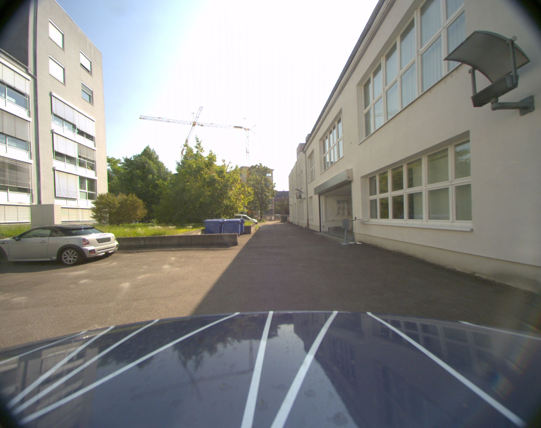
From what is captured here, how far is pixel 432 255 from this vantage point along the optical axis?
200 inches

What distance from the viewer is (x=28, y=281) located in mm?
5395

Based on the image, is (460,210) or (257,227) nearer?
(460,210)

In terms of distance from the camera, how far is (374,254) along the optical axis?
716cm

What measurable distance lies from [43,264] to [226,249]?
6.07m

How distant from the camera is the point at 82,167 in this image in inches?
746

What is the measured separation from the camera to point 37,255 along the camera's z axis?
6346 mm

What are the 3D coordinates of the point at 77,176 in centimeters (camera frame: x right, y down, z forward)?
(-1796, -368, 1759)

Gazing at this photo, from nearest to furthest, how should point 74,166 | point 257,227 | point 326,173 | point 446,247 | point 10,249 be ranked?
point 446,247
point 10,249
point 326,173
point 74,166
point 257,227

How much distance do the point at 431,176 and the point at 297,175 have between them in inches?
814

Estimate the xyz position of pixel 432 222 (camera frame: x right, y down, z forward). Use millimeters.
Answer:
(4572, 188, 5412)

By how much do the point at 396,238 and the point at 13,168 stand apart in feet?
81.0

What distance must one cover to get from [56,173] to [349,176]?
22586mm

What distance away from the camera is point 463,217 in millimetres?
4866

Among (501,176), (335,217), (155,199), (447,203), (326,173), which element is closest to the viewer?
(501,176)

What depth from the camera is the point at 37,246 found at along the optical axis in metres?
6.36

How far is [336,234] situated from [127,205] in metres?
18.4

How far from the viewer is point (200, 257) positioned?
7.83m

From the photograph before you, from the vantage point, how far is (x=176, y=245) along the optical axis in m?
8.92

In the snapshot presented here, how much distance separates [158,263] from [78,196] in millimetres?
17690

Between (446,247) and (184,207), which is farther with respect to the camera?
(184,207)

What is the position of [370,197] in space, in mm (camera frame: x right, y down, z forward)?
(4509, -855, 8654)
